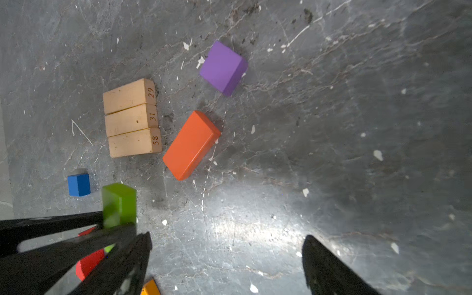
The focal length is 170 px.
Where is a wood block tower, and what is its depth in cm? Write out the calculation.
Location: (131, 117)
Endpoints: (128, 84), (135, 154)
Apparent size = √((135 − 128)² + (154 − 84)²) = 70 px
Physical size ≈ 7.4 cm
Depth = focal length × physical size / apparent size = 170 × 7.4 / 70 = 18.0 cm
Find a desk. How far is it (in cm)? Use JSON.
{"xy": [332, 128], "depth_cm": 11.7}
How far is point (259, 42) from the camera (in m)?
0.135
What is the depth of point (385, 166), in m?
0.106
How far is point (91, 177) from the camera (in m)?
0.254
